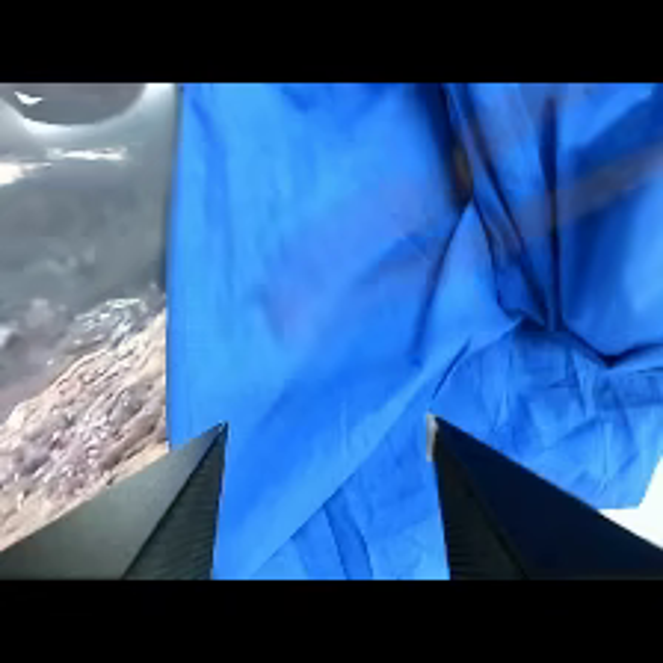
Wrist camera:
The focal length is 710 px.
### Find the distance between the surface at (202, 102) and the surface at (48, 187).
Approximately 9.0 cm.

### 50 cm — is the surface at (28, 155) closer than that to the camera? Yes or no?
Yes.

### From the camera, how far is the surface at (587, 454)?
Approximately 42.4 cm.

